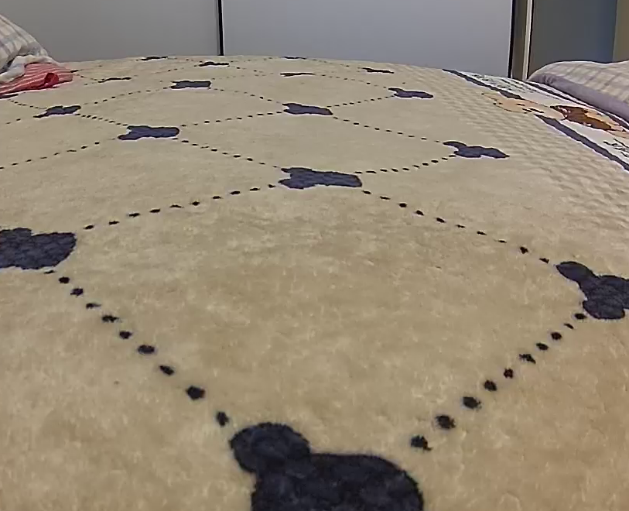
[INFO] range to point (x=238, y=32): 164.8cm
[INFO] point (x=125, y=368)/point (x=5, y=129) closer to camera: point (x=125, y=368)
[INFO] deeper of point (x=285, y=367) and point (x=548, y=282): point (x=548, y=282)
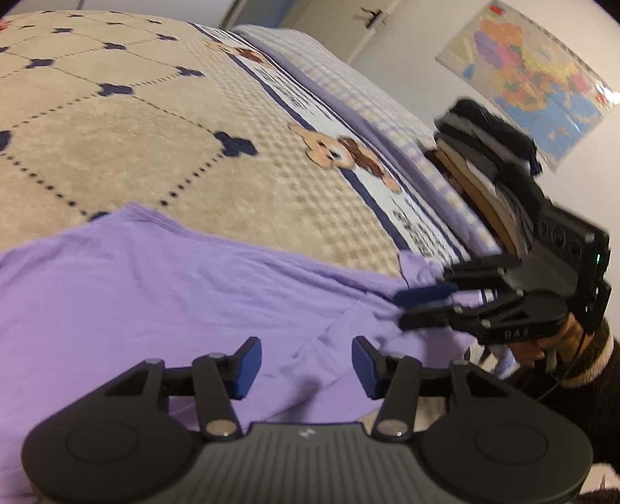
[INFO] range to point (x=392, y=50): 165.3cm
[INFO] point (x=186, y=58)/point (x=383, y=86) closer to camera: point (x=186, y=58)
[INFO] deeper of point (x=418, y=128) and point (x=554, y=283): point (x=418, y=128)
